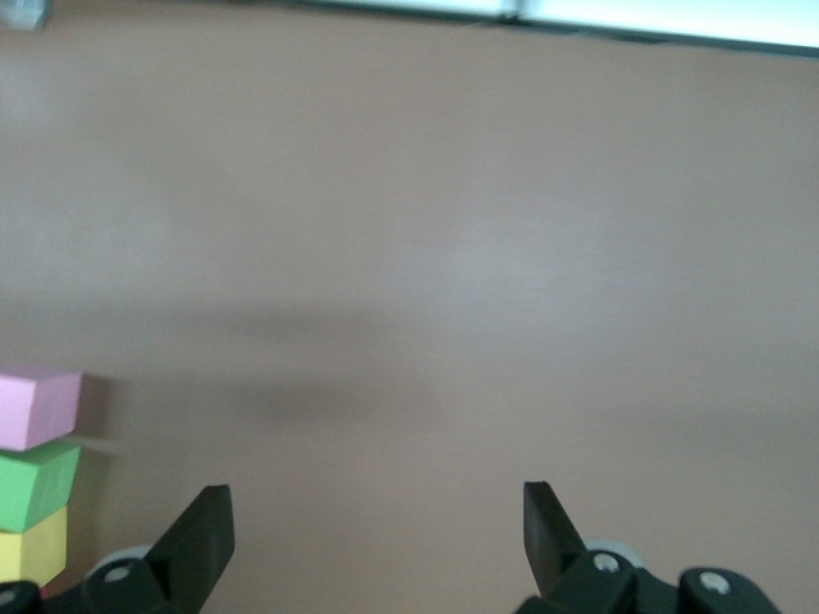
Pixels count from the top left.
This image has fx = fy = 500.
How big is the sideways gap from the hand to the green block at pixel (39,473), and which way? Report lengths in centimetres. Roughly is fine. 32 to the left
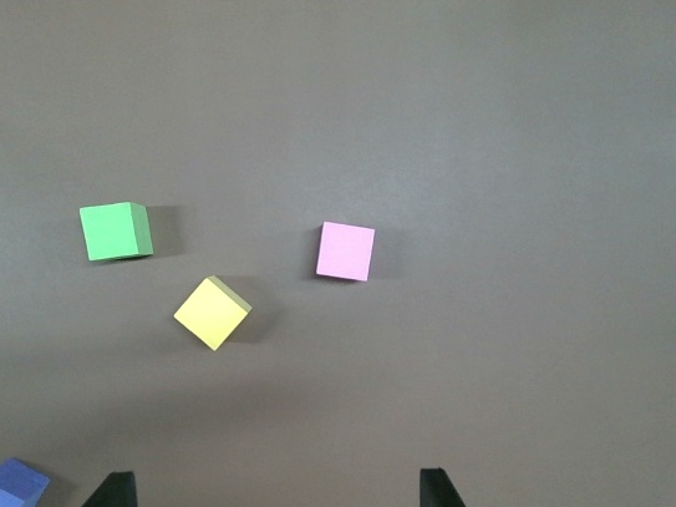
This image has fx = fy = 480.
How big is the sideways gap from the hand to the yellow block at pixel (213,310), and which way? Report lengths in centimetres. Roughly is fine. 10 to the left
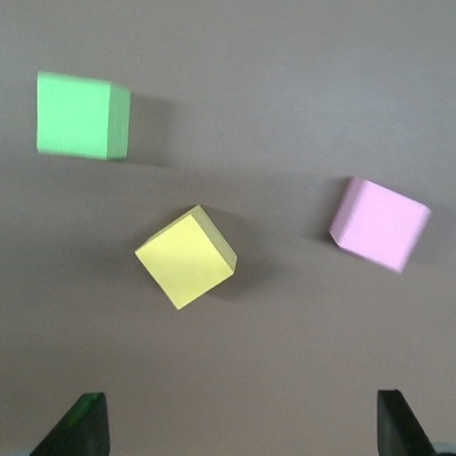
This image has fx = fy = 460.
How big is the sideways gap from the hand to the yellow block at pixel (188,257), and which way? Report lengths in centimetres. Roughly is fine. 6 to the left
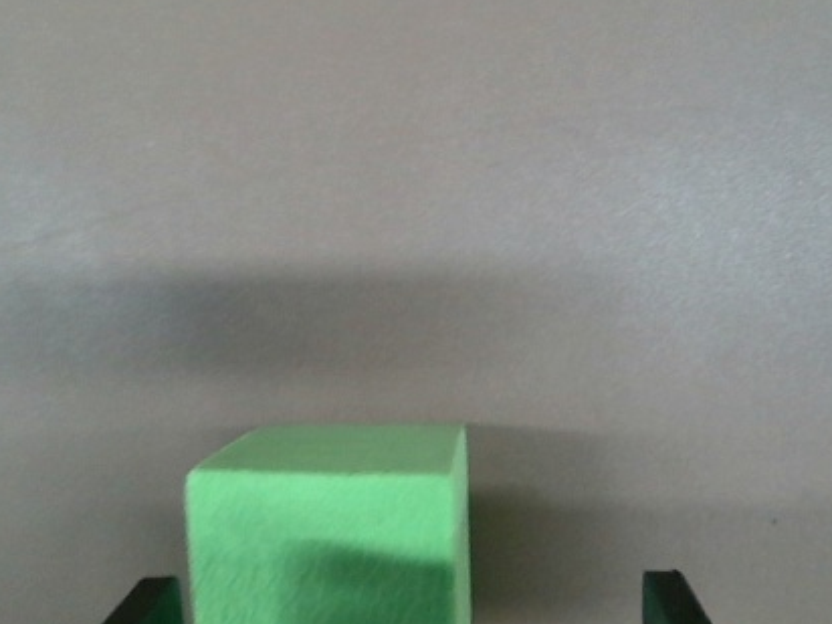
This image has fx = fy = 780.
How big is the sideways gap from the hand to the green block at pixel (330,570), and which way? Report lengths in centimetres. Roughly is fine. 2 to the left
